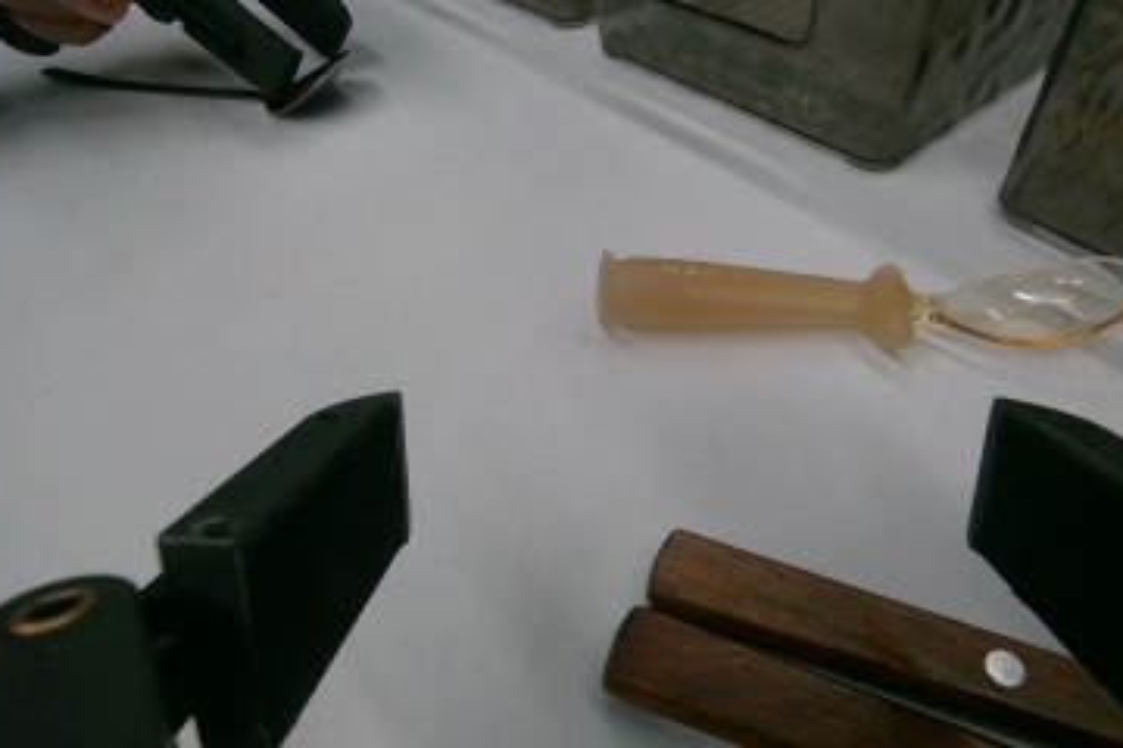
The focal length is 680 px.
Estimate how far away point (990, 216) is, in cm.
19.9
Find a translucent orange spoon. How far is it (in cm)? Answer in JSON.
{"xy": [1049, 303], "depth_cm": 17.2}
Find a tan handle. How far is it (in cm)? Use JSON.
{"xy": [659, 294], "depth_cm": 17.3}
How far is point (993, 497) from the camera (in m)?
0.088
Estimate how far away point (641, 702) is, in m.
0.114
